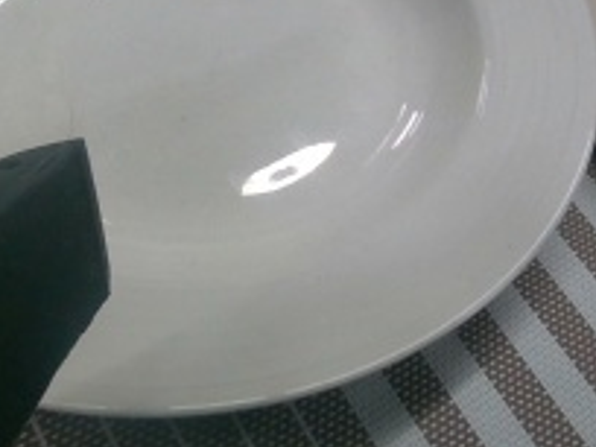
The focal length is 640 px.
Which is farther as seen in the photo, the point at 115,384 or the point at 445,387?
the point at 445,387

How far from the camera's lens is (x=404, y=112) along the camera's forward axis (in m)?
0.182

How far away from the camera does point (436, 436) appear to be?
15.0 centimetres

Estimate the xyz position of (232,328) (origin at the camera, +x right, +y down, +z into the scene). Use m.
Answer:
(-0.013, 0.021, 0.130)

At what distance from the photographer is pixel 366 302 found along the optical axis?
13.2 centimetres

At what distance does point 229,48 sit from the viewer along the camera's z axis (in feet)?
0.632

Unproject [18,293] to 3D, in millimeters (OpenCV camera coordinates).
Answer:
(-30, 8, 74)

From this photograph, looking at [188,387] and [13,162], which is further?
[188,387]

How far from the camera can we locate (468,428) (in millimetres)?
152

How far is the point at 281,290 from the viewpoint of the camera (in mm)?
137

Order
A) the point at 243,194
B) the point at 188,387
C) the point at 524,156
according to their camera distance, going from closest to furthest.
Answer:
the point at 188,387 < the point at 524,156 < the point at 243,194

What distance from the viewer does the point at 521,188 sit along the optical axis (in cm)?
14.6

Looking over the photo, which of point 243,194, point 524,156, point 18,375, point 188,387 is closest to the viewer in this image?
point 18,375

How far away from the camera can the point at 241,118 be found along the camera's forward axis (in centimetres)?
18.2

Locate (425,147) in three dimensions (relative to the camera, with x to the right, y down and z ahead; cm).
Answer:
(3.5, -2.1, 17.0)

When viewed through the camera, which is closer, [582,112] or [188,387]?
[188,387]

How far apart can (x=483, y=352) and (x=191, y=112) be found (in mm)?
103

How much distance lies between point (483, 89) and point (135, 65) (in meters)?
0.099

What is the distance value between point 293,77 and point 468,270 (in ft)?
0.280

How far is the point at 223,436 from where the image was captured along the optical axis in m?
0.149

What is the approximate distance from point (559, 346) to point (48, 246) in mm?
133

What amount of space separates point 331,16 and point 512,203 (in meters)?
0.091
